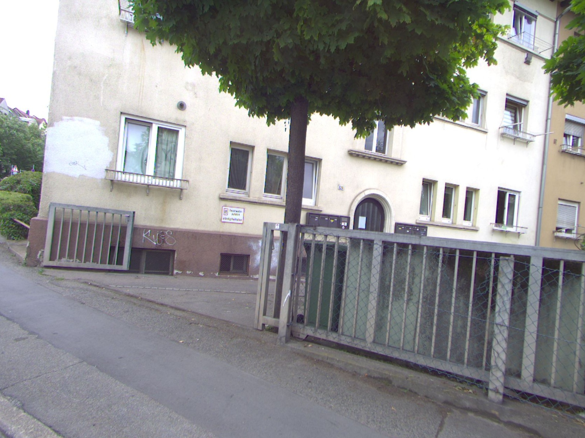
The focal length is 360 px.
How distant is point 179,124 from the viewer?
770cm

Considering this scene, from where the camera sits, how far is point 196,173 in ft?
25.7

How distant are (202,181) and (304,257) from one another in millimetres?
4583

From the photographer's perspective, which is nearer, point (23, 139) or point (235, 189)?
point (235, 189)

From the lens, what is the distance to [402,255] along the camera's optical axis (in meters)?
3.41

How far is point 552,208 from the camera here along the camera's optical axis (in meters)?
12.1

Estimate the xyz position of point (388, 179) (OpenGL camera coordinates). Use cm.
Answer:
(259, 103, -962)

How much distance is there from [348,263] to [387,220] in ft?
21.0

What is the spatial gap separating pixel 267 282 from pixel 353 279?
4.81 metres

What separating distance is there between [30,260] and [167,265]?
2.27 m

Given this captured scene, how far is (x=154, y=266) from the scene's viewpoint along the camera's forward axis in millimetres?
7598

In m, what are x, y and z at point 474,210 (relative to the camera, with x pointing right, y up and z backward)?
(5.68, 0.27, -10.97)

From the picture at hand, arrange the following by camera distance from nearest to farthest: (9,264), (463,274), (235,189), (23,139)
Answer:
1. (463,274)
2. (9,264)
3. (235,189)
4. (23,139)

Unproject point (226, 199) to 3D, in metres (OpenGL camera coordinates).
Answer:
(-1.43, 0.40, -8.02)

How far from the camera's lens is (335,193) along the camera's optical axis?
29.6ft

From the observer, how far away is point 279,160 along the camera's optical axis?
30.5ft

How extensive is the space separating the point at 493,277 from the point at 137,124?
23.2 feet

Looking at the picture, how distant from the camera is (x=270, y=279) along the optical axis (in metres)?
8.33

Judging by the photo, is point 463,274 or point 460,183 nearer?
point 463,274

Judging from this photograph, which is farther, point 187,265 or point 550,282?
point 187,265

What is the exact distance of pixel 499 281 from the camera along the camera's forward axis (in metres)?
2.91

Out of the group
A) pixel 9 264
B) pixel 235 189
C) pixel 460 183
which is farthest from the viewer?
pixel 460 183

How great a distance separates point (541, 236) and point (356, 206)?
24.8 ft
